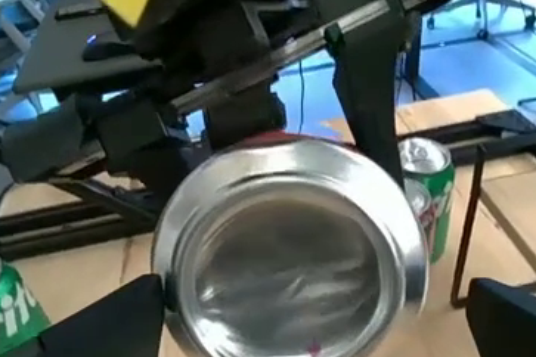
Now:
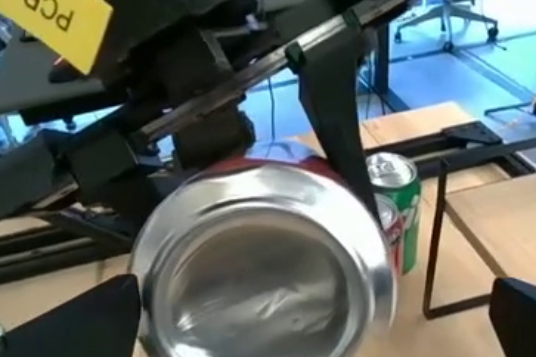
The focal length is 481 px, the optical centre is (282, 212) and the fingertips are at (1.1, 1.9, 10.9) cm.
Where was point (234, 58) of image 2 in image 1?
[272, 34]
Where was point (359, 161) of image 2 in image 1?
[391, 145]
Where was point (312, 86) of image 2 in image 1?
[348, 68]
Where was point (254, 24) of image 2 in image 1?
[295, 1]
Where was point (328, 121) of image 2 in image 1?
[362, 105]
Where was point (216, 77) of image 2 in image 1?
[253, 52]
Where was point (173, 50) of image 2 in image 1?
[213, 20]
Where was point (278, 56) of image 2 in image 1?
[316, 37]
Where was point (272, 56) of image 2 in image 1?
[310, 36]
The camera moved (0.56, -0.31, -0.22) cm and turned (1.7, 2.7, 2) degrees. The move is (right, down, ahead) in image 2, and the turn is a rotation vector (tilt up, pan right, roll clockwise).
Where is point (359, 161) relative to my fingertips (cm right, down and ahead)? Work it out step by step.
Same point in image 1: (391, 145)
Lens distortion: small
Corrected for the turn = (391, 145) rotated by (-1.7, -2.7, -2) degrees = (365, 157)
Shift in x = 365 - 359 = 6 px, too small to triangulate
Depth ≈ 18.2 cm
Right of the camera = (x - centre x) * depth / focal length = (359 - 282) * 18.2 / 481 = 2.9 cm
Down from the camera = (y - centre y) * depth / focal length = (161 - 212) * 18.2 / 481 = -1.9 cm
From the fingertips = (right, down, depth) - fingertips = (2.9, -1.9, 18.2) - (1.1, 1.9, 10.9) = (1.8, -3.8, 7.3) cm
Between the fingers? no
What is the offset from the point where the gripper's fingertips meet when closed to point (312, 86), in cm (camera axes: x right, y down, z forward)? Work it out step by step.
Same point in image 1: (348, 68)
Lens distortion: small
Corrected for the turn = (348, 68) rotated by (-1.7, -2.7, -2) degrees = (320, 82)
Shift in x = 320 - 312 = 8 px, too small to triangulate
Depth ≈ 17.0 cm
Right of the camera = (x - centre x) * depth / focal length = (312 - 282) * 17.0 / 481 = 1.1 cm
Down from the camera = (y - centre y) * depth / focal length = (86 - 212) * 17.0 / 481 = -4.5 cm
From the fingertips = (right, down, depth) - fingertips = (1.1, -4.5, 17.0) - (1.1, 1.9, 10.9) = (0.0, -6.4, 6.1) cm
Between the fingers? no
